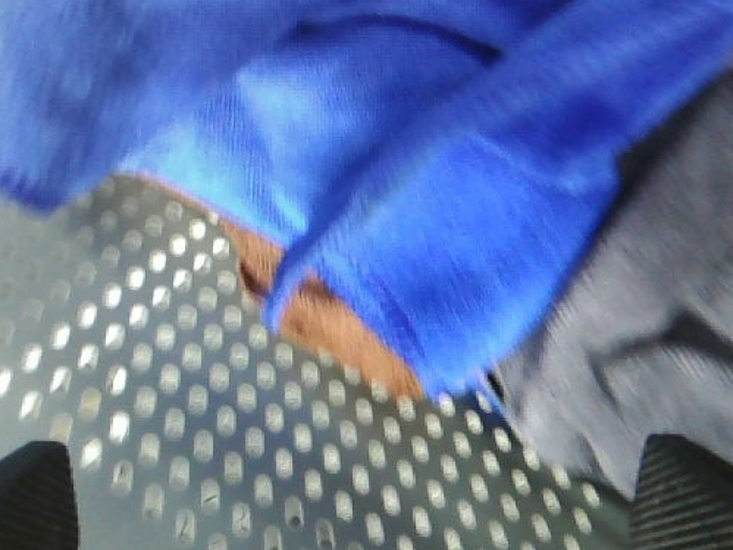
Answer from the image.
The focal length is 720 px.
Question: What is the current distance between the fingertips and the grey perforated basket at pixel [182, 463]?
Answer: 8.4 centimetres

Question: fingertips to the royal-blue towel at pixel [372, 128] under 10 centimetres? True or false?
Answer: True

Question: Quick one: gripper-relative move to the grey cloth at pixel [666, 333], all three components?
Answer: Right 7.4 centimetres / up 0.5 centimetres / forward 5.4 centimetres

